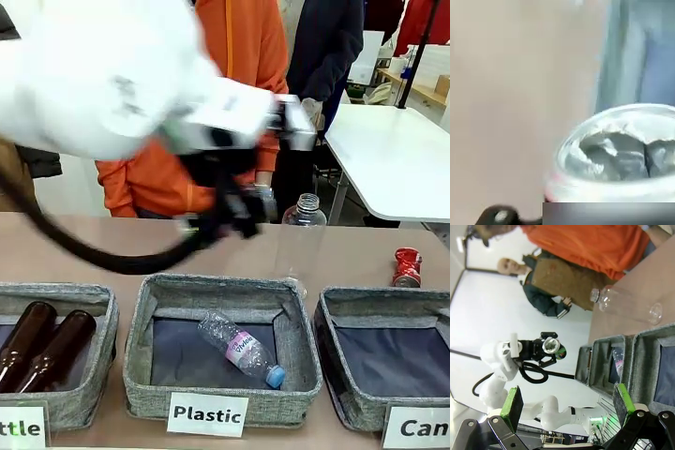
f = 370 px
Which one's further back, the spot at pixel [541, 158] or the silver-topped can @ [639, 155]? Reply in plain English.
=> The spot at pixel [541, 158].
depth from camera for the spot at pixel [645, 187]
In inches, please. Reply in plain English.
=> Approximately 3.6 inches.
Which of the spot at pixel [605, 221] and the spot at pixel [614, 67] is the camera farther from? Reply in plain English.
=> I'd go with the spot at pixel [614, 67].
Checking: how far is the spot at pixel [601, 204] from my camera right now, in inches? Reply in plain English.
=> Its depth is about 3.6 inches.
How far from the camera would you say the spot at pixel [567, 105] is, in inches? Reply in plain English.
=> It's about 17.2 inches away.
The spot at pixel [477, 93] is how far from the camera, in inches? Reply in plain English.
=> About 18.7 inches from the camera.
Measure how far the spot at pixel [605, 221] and the spot at pixel [645, 187] are from each other. In inches, please. Reply in plain English.
=> Around 0.5 inches.
